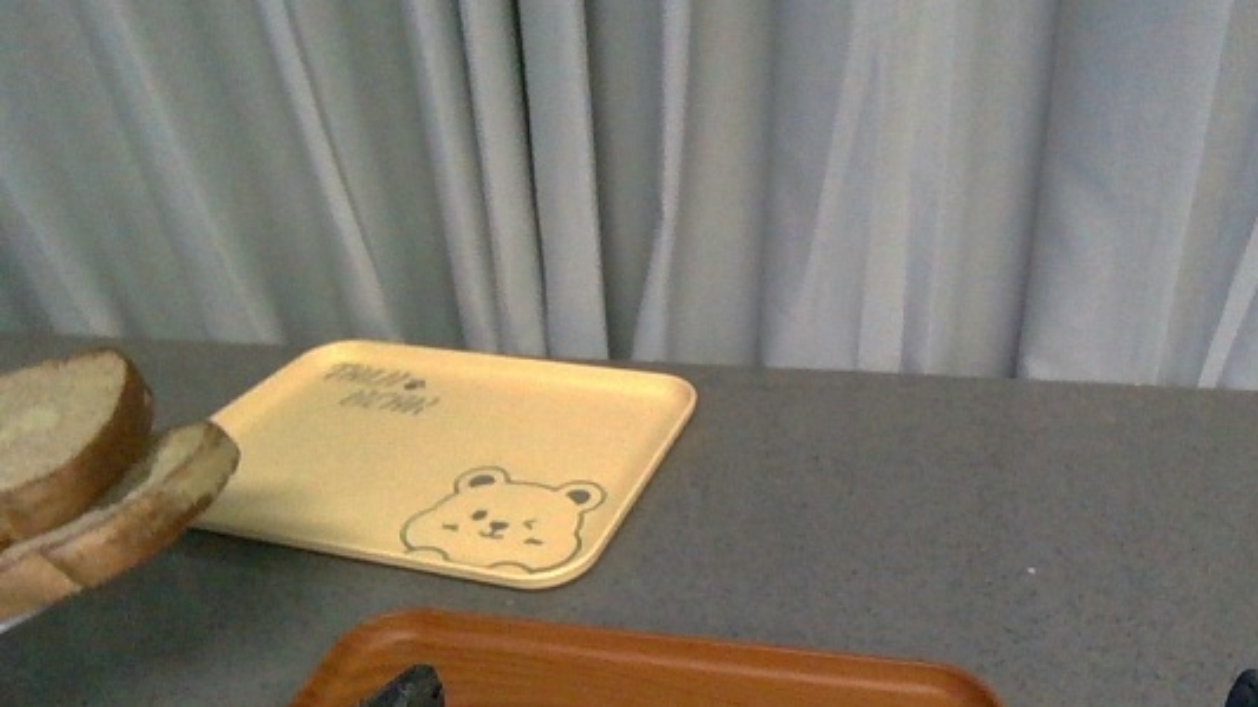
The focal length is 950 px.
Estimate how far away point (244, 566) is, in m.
0.514
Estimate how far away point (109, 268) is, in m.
0.764
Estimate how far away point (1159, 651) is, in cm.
44.7
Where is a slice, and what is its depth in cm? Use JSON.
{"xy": [166, 490], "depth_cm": 34.0}
